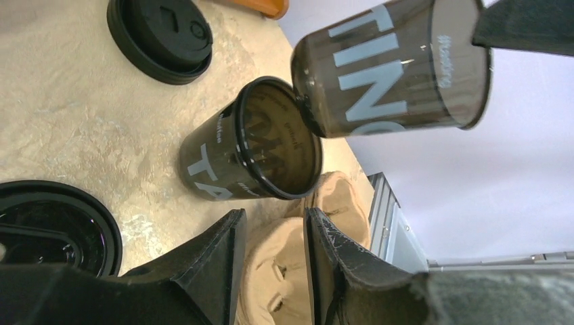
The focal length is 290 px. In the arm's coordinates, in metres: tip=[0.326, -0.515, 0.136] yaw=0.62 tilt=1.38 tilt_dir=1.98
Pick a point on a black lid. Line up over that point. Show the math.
Black lid: pixel (160, 30)
Where the gripper would land: (160, 243)
Offset right in the image: about -0.052 m
Offset up in the image: about 0.154 m
Image right, in the arm's axes = (cos(yaw), sin(yaw)) = (cos(0.62), sin(0.62)) = (0.814, 0.581)
Image up, in the arm's axes = (-sin(yaw), cos(yaw)) = (-0.581, 0.814)
Move = offset right * image right + offset up * image up = -0.052 * (0.814, 0.581) + 0.154 * (-0.581, 0.814) = (-0.132, 0.095) m
Target = tip + move = (0.326, -0.515) + (-0.132, 0.095) = (0.194, -0.420) m
Distance to move = sqrt((-0.132)^2 + 0.095^2) = 0.163 m
Already lined up (within 0.02 m)? 0.163 >= 0.02, so no
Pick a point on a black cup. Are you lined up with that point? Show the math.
Black cup: pixel (252, 152)
Where the gripper would land: (160, 243)
Offset right in the image: about 0.001 m
Offset up in the image: about 0.044 m
Image right, in the arm's axes = (cos(yaw), sin(yaw)) = (cos(0.62), sin(0.62)) = (0.814, 0.581)
Image up, in the arm's axes = (-sin(yaw), cos(yaw)) = (-0.581, 0.814)
Move = offset right * image right + offset up * image up = 0.001 * (0.814, 0.581) + 0.044 * (-0.581, 0.814) = (-0.025, 0.036) m
Target = tip + move = (0.326, -0.515) + (-0.025, 0.036) = (0.301, -0.479) m
Distance to move = sqrt((-0.025)^2 + 0.036^2) = 0.044 m
Lined up (within 0.02 m)? 0.044 >= 0.02, so no
